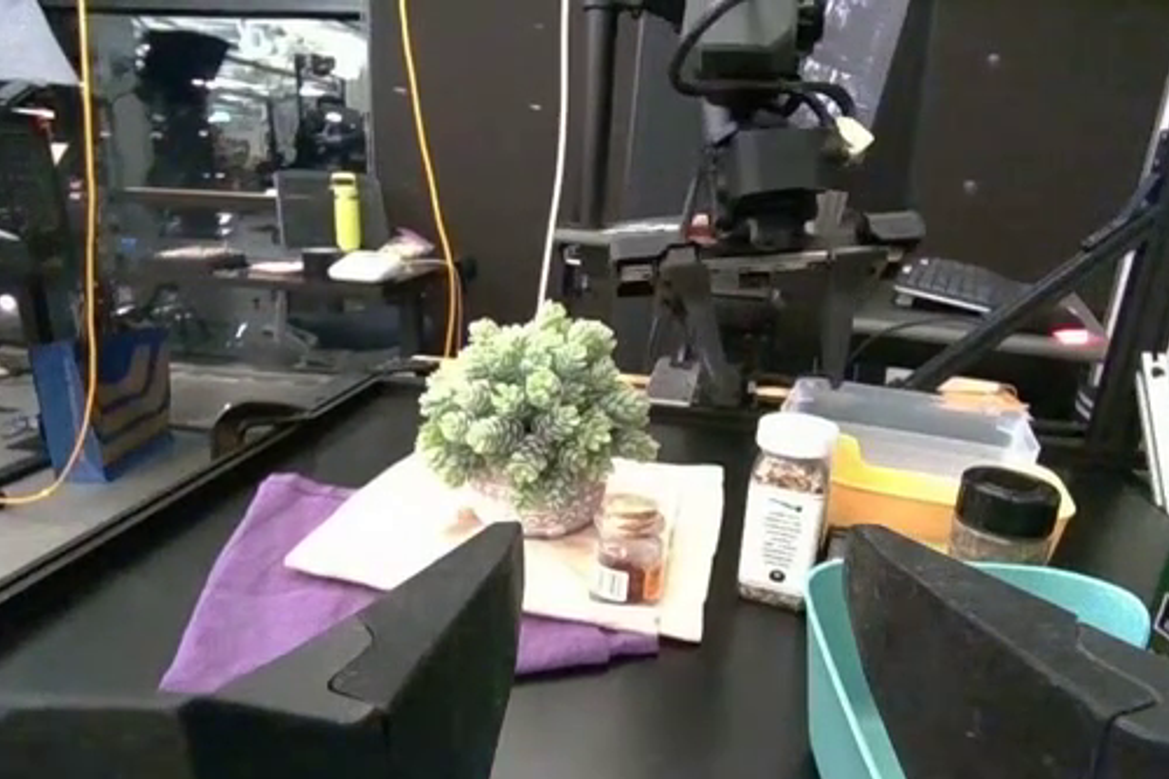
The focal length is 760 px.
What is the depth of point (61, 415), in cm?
262.4
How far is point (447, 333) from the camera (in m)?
2.583
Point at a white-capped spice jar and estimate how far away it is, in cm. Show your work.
Location: (784, 501)
Edges: (771, 603), (800, 415)
Span in the image = sqrt((800 - 771)^2 + (603 - 415)^2) = 190 px
Actual span: about 11.2 cm
Depth = focal length * actual span / span in the image = 760 * 11.2 / 190 = 44.8 cm
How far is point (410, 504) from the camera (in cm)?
51.9
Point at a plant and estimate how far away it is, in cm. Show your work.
Location: (534, 412)
Edges: (426, 461), (613, 364)
Span in the image = sqrt((613 - 426)^2 + (461 - 364)^2) = 211 px
Actual span: about 13.2 cm
Depth = focal length * actual span / span in the image = 760 * 13.2 / 211 = 47.5 cm
